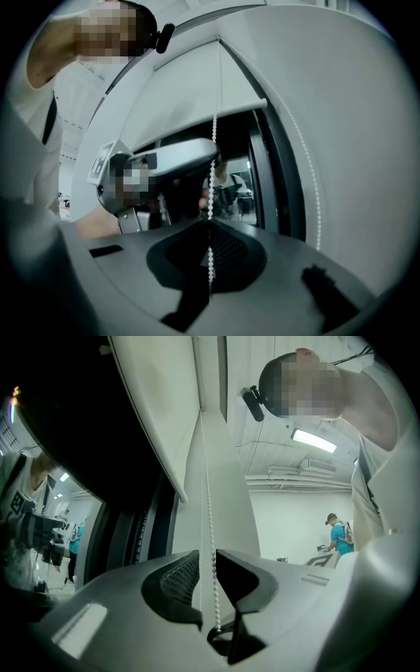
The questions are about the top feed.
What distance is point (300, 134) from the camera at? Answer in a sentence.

Seen from the camera, point (300, 134) lies at a depth of 0.138 metres.

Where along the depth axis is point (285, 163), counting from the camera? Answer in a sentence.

From where the picture was taken, point (285, 163) is about 0.182 metres away.

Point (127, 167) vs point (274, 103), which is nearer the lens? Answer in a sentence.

Of point (127, 167) and point (274, 103), nearest the camera position is point (127, 167).

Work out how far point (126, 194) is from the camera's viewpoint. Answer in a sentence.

The camera sees point (126, 194) at a depth of 0.086 metres.

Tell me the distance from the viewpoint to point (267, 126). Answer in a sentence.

Point (267, 126) appears at a camera distance of 0.221 metres.

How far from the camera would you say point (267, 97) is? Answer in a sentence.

The range from the camera to point (267, 97) is 0.231 metres.

